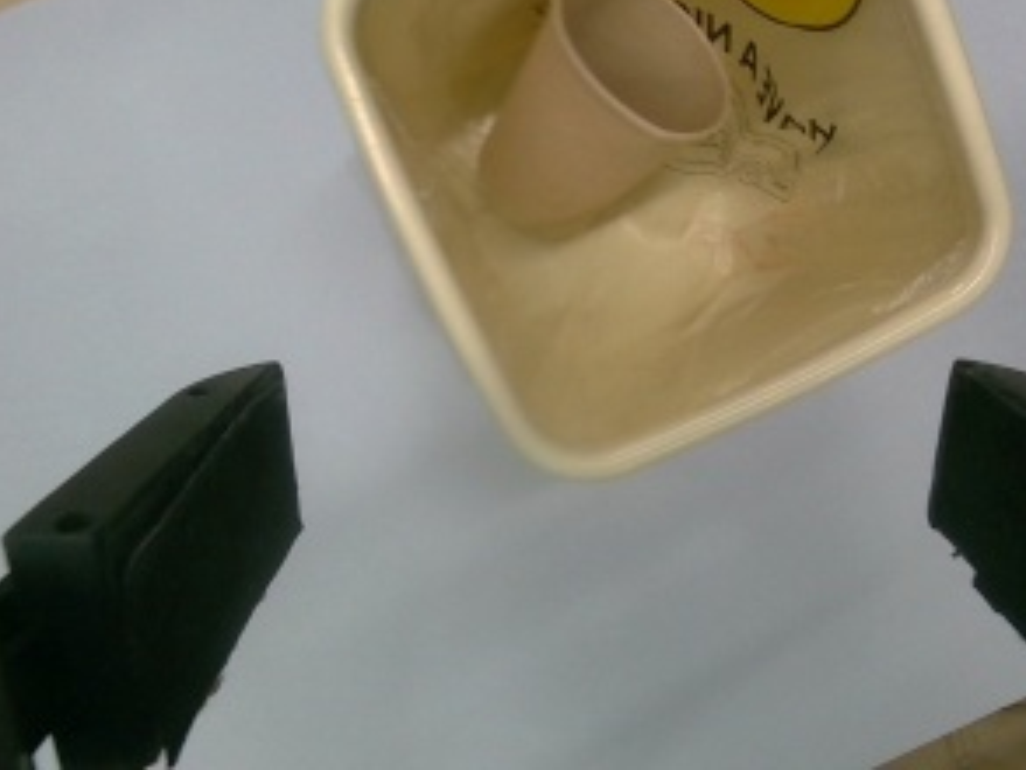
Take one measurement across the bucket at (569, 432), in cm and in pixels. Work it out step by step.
Physical size ≈ 14.9 cm
Opposite edges: (405, 241), (951, 23)
Size in the image = √((951 − 405)² + (241 − 23)²) = 588 px
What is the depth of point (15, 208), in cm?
32.3
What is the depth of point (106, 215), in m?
0.33
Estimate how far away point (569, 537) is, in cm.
36.1
